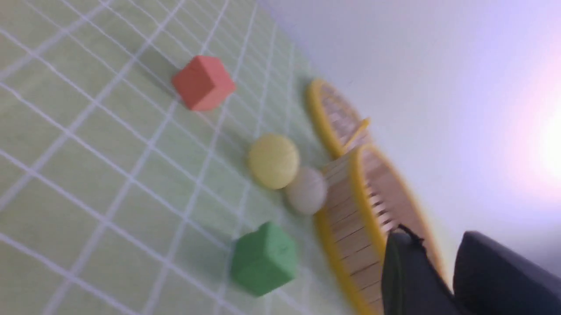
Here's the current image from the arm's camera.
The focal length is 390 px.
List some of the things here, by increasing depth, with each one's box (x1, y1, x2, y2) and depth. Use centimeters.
green block: [230, 222, 298, 297], 27.7 cm
red block: [172, 56, 236, 111], 34.3 cm
yellow ball: [249, 134, 300, 189], 37.3 cm
white ball: [285, 167, 327, 215], 40.0 cm
wooden basket: [315, 144, 442, 315], 41.7 cm
wooden basket: [307, 79, 372, 158], 63.1 cm

